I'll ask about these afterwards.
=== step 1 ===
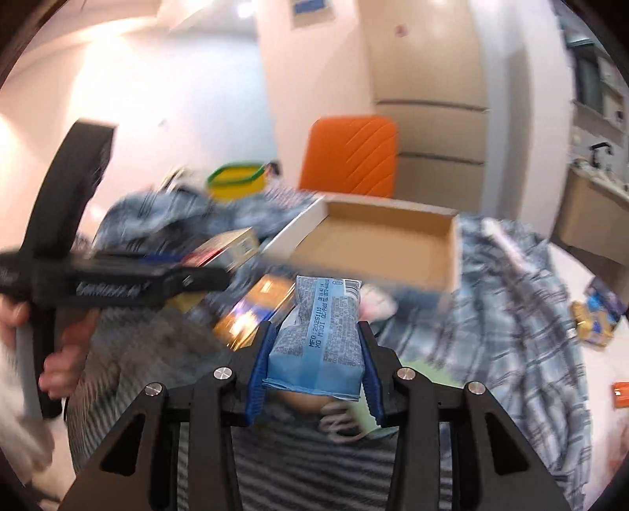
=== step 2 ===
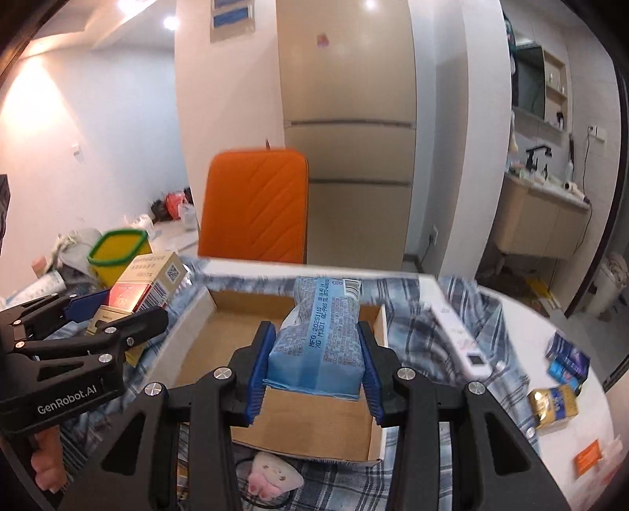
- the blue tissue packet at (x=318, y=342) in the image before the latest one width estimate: 36 mm
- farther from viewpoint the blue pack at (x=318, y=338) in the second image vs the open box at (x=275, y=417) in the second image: The open box
